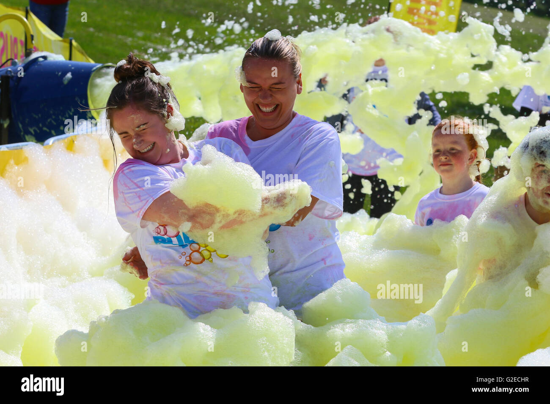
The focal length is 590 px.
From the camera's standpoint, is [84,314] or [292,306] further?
[84,314]

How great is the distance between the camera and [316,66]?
3725mm

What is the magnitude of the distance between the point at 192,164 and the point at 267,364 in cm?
67

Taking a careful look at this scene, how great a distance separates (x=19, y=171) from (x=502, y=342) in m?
2.29

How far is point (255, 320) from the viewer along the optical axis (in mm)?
1779

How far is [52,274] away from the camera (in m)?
2.85

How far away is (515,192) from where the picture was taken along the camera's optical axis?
2.40 metres

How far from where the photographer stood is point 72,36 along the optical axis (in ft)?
29.4

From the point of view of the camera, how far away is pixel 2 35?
203 inches

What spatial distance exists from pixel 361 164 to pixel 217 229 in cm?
259

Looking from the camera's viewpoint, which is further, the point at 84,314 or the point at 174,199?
the point at 84,314

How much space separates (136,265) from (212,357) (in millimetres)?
524

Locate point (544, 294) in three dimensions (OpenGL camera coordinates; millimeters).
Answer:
(995, -343, -2182)

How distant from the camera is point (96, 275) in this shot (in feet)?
9.55

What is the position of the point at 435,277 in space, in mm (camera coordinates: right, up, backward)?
(807, -382, -2969)

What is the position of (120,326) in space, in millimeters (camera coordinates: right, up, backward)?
(-465, -377, -1781)

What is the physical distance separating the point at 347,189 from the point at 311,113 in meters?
1.02

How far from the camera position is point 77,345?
1.82 metres

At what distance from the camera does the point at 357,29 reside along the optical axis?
383 centimetres

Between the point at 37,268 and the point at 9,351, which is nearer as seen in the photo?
the point at 9,351

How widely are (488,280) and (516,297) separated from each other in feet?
0.62
